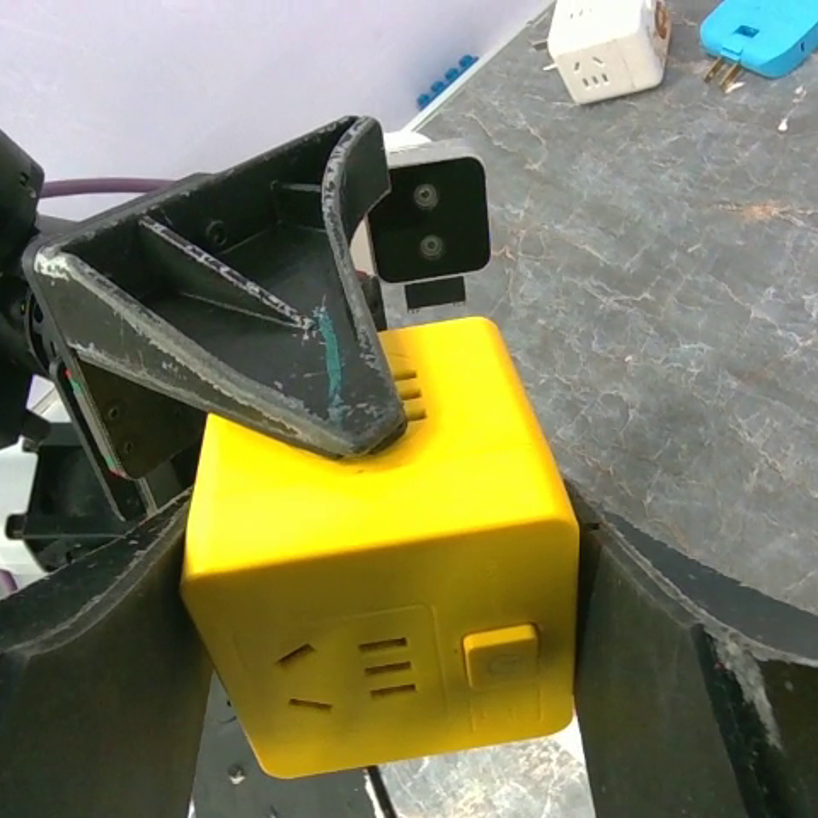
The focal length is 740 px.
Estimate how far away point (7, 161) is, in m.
0.21
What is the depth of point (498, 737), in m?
0.13
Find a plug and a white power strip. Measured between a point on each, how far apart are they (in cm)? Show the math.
Plug: at (760, 34), depth ≈ 41.8 cm
White power strip: at (610, 34), depth ≈ 43.5 cm
Offset in the image plane ≈ 8.1 cm
Depth offset = 43.5 − 41.8 = 1.7 cm
Total distance = √(offset in the image plane² + depth offset²) = √(8.1² + 1.7²) = 8.3 cm
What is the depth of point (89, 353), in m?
0.15
